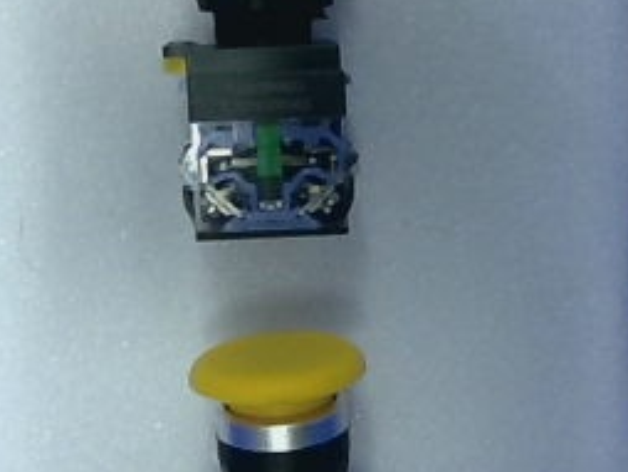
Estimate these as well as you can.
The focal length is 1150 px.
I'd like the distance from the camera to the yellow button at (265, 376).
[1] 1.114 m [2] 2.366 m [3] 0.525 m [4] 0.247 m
[4]
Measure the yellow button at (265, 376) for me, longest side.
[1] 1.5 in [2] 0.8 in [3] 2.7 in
[1]
